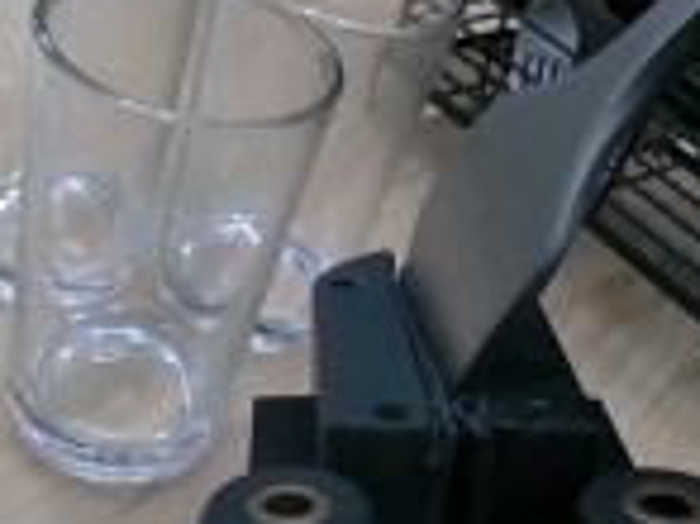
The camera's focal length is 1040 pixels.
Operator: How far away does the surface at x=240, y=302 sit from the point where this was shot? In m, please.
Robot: approximately 0.225 meters
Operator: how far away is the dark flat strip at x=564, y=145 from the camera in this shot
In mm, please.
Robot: approximately 84 millimeters
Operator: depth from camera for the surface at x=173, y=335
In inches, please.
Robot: approximately 8.7 inches
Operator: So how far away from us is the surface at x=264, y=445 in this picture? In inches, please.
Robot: approximately 3.6 inches
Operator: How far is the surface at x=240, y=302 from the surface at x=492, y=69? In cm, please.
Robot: approximately 23.1 centimeters
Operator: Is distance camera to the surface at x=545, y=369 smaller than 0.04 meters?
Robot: no
